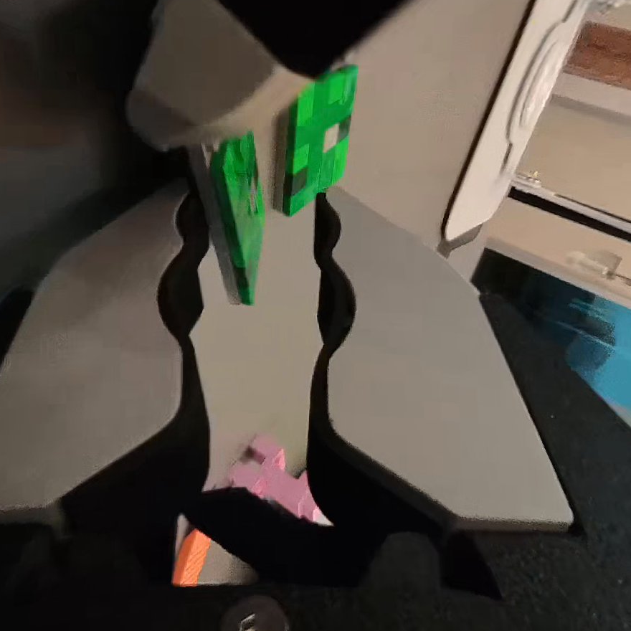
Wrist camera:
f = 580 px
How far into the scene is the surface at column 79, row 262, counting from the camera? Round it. Roughly 4 in.
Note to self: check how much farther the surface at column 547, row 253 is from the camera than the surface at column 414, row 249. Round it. Roughly 143 in.
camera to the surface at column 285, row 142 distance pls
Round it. Roughly 7 in.
